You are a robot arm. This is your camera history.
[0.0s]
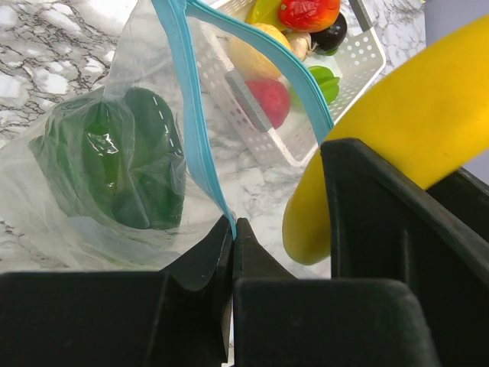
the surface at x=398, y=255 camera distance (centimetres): 9.2
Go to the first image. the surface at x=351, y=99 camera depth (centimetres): 47.6
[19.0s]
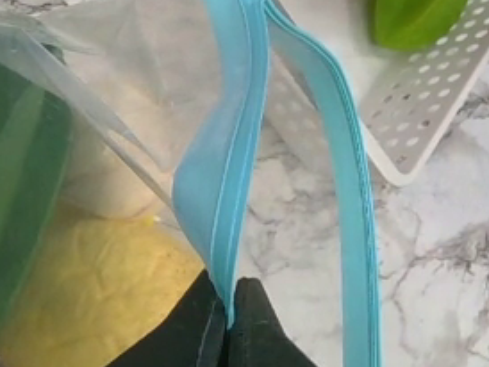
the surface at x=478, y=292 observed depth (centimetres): 57.4
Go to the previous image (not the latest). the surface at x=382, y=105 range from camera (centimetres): 9.3
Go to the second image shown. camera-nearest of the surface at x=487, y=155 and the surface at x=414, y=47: surface at x=414, y=47
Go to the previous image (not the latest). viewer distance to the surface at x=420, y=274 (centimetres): 8.8
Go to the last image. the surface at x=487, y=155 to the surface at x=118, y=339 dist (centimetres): 45.4
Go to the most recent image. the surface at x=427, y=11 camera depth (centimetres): 47.1
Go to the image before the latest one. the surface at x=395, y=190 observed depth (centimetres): 8.9
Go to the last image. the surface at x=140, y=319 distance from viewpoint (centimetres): 21.6
